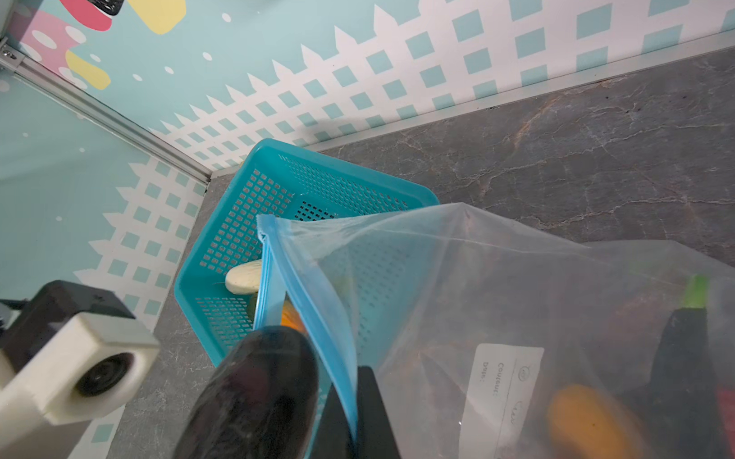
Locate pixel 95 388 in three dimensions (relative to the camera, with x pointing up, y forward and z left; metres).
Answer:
(-0.059, 0.118, 0.108)

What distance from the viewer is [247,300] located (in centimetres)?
49.1

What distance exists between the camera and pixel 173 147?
0.726 metres

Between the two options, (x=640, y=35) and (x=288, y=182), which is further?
(x=288, y=182)

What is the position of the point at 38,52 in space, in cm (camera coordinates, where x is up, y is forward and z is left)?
(30.0, 50.9, 59.5)

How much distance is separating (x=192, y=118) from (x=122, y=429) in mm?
579

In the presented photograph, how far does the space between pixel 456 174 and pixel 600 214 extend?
0.153m

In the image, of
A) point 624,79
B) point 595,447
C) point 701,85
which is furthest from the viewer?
point 624,79

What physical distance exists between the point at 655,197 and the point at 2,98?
960 millimetres

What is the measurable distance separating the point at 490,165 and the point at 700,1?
0.233 meters

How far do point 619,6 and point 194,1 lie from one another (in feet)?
1.636

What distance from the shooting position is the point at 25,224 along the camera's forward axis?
0.529 metres

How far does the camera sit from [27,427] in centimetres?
11.2

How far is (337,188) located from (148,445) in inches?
20.57

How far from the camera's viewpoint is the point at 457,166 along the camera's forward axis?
0.397 meters

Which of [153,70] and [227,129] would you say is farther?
[227,129]

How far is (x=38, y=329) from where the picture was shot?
115 mm

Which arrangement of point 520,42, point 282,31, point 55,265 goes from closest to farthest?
point 520,42
point 282,31
point 55,265

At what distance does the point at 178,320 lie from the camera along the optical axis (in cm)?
59.8

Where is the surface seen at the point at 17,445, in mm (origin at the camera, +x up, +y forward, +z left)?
(-77, 113, 133)

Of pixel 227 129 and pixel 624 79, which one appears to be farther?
pixel 227 129

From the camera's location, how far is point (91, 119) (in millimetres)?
607

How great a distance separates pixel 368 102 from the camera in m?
0.489
